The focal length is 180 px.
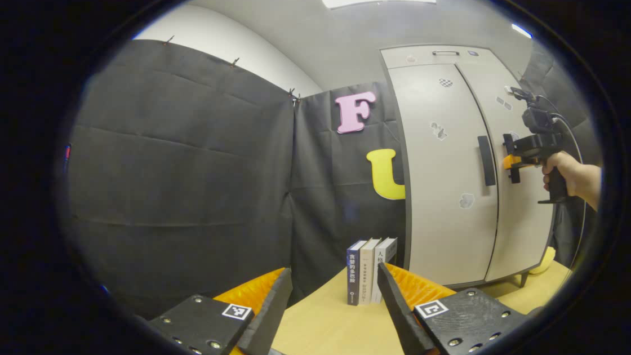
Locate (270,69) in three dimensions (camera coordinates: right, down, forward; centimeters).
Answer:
(-49.7, -126.0, 150.9)

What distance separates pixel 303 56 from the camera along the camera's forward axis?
73.00 inches

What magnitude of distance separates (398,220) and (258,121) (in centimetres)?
100.9

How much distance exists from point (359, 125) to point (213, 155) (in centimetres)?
84.0

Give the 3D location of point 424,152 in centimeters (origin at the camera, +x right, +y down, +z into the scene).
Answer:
(29.2, -7.9, 41.7)

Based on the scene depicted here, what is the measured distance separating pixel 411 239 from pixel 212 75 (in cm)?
117.3

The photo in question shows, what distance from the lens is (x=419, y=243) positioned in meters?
0.400

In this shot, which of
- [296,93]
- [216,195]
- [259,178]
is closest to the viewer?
[216,195]

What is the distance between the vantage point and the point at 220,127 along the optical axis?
0.749m

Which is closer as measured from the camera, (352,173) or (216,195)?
(216,195)

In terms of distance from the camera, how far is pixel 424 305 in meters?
0.058

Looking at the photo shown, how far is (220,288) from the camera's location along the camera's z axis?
586 mm

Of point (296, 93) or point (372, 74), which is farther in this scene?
point (372, 74)

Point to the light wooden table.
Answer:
(333, 335)

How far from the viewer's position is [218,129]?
745 mm

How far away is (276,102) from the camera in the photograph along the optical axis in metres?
1.126

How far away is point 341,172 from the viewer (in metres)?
1.055

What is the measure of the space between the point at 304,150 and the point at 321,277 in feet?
3.174
